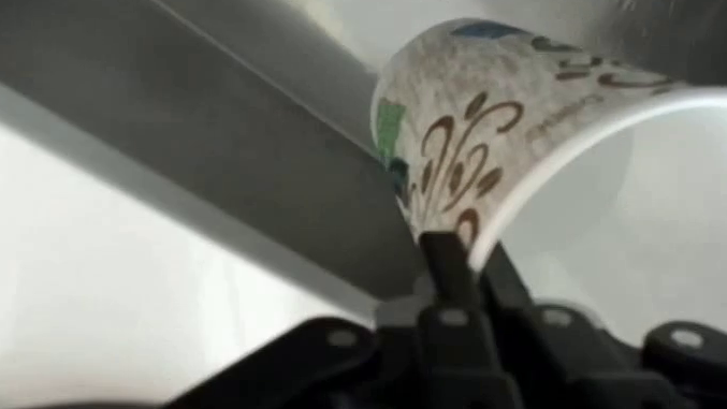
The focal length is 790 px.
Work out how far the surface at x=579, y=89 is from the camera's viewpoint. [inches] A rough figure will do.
Its depth is about 6 in.
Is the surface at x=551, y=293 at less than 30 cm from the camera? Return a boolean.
true
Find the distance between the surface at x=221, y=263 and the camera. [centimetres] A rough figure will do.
About 24 cm from the camera.
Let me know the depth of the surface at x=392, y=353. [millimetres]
Somewhere near 127 mm.
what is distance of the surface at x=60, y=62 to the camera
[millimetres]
Approximately 244 mm.
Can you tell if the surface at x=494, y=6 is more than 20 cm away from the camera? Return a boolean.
true
